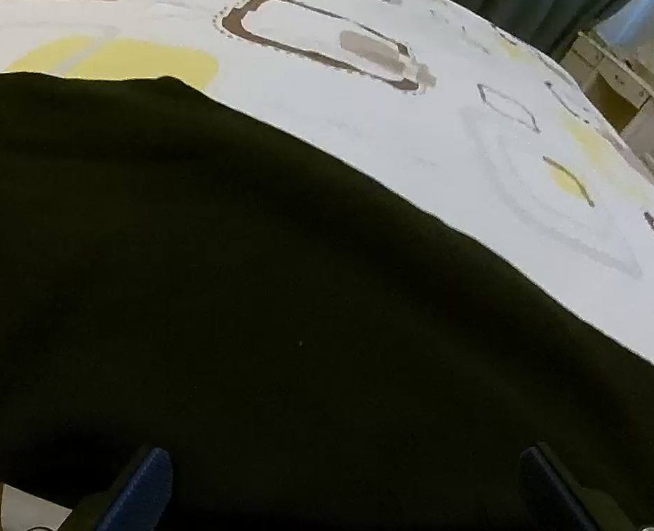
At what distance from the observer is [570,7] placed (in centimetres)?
224.8

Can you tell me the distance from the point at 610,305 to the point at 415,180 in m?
0.192

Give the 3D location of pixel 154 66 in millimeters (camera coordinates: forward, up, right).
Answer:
(292, 160, -134)

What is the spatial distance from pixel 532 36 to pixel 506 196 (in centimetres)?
297.3

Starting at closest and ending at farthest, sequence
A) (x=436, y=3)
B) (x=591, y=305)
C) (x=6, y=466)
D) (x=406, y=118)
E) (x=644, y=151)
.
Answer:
(x=6, y=466)
(x=591, y=305)
(x=406, y=118)
(x=436, y=3)
(x=644, y=151)

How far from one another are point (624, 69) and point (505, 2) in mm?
1024

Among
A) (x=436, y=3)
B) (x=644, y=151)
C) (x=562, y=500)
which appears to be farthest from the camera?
(x=644, y=151)

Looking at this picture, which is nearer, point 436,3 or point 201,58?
point 201,58

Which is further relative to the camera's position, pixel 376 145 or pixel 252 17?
pixel 252 17

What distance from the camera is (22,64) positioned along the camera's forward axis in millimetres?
248

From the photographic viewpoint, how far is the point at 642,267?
393mm

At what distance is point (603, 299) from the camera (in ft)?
0.988

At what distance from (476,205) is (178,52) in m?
0.273

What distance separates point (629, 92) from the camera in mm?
1758

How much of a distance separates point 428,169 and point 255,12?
313 mm

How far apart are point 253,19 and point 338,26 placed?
135mm

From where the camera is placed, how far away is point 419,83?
45.9 cm

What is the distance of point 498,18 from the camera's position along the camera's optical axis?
2.503 metres

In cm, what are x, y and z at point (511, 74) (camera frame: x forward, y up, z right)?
(76.4, 40.8, 37.0)

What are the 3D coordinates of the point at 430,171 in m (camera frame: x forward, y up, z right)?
(0.317, 0.073, 0.078)

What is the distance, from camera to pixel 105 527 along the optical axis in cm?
6.3

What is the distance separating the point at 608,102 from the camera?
189.8cm

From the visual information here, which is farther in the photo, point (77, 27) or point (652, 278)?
point (652, 278)
